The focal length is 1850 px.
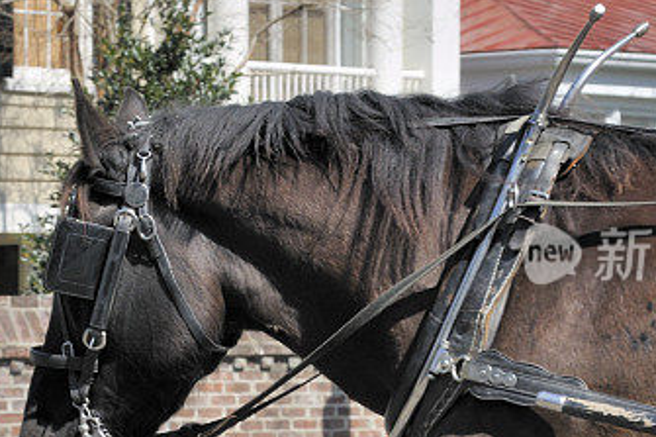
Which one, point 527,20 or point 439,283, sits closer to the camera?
point 439,283

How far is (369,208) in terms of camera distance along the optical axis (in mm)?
4855

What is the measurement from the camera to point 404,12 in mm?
20198

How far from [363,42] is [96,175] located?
1522cm

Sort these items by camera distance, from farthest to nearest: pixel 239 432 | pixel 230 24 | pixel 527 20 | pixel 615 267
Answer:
pixel 527 20 > pixel 230 24 > pixel 239 432 > pixel 615 267

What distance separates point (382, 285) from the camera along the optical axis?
15.7ft

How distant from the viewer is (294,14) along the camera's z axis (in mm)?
18515

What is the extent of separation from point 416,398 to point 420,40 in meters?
15.9

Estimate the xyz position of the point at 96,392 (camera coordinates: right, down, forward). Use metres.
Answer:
(-0.62, 0.47, 4.97)

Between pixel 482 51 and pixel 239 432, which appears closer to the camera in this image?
pixel 239 432

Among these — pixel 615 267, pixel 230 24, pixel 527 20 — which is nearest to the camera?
pixel 615 267

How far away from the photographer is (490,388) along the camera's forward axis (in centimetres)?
434

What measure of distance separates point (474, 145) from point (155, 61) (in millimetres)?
9561

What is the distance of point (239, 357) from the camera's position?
13.2 meters

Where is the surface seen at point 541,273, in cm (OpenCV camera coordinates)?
(51, 13, 454)

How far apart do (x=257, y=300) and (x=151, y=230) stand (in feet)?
1.13

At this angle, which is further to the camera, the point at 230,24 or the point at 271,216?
the point at 230,24

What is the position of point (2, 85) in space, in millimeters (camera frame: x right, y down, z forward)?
(-3047, -1253, 17256)

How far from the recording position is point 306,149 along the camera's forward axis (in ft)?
16.2

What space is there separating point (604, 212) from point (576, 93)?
42cm

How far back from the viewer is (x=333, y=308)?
16.0 ft

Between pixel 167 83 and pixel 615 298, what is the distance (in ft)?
32.9

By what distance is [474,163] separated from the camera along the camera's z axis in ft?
15.8
